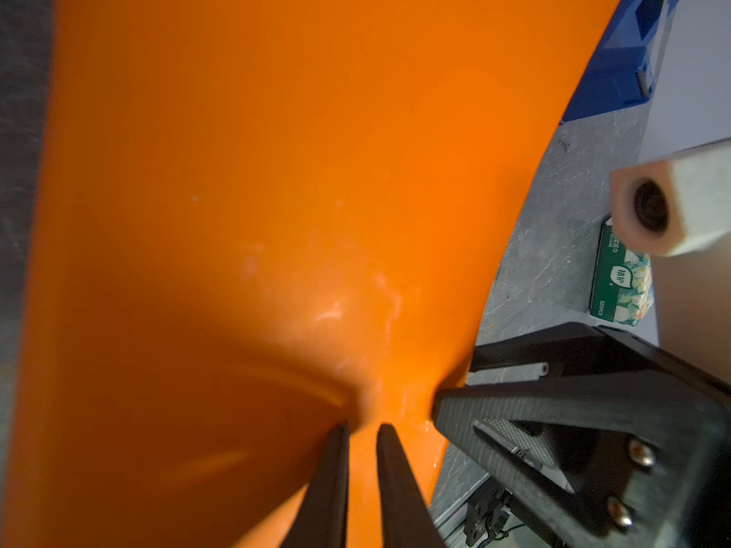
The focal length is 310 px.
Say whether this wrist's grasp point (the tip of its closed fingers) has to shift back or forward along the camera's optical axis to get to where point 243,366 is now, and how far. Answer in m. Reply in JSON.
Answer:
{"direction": "back", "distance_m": 0.025}

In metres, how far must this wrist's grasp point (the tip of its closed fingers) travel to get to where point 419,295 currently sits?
0.048

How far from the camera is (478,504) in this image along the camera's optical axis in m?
0.363

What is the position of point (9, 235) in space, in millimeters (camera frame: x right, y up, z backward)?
(-111, 11, -92)

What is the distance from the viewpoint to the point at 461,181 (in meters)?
0.091

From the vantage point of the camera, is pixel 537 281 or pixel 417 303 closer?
pixel 417 303

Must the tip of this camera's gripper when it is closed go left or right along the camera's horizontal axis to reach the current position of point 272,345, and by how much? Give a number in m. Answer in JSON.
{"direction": "left", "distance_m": 0.018}

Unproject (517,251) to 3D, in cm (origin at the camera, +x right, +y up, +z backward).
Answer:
(14.4, 2.0, -30.0)

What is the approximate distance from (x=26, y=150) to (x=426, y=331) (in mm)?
136

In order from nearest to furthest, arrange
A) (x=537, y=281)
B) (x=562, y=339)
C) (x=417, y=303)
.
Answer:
(x=417, y=303), (x=562, y=339), (x=537, y=281)

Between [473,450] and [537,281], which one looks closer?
[473,450]

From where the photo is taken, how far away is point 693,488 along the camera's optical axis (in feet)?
0.304

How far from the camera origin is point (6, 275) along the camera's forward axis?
3.68 inches

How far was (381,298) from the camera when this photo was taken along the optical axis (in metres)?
0.089

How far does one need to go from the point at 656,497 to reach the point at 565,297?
0.359 meters

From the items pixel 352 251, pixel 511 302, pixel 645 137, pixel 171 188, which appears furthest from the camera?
pixel 645 137

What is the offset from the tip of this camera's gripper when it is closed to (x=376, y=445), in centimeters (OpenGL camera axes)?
(0.7, -0.1, -0.4)

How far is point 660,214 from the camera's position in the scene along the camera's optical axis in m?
0.112

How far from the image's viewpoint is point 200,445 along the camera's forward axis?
0.069m

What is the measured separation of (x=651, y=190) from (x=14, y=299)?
217mm

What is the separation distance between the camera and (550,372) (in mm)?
151

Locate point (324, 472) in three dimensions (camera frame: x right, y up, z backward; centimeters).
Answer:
(-1.0, -4.3, -7.3)

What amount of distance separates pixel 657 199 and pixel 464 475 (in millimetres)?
323

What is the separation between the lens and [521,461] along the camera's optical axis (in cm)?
11.7
